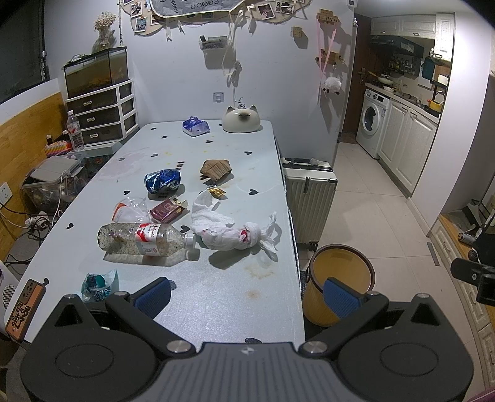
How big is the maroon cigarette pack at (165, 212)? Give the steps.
Physical size ~ 8.3 cm
Endpoints: (153, 220), (181, 203)
Size in pixels = sqrt((181 - 153)**2 + (220 - 203)**2) = 33 px
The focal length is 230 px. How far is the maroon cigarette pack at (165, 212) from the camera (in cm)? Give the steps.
Distance from the camera = focal length * physical size / size in pixels = 230 * 8.3 / 33 = 57.8 cm
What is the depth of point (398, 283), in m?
1.263
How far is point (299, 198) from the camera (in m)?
1.206
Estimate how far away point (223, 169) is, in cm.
67.7
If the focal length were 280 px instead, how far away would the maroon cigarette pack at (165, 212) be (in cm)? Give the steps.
Distance from the camera = focal length * physical size / size in pixels = 280 * 8.3 / 33 = 70.4 cm
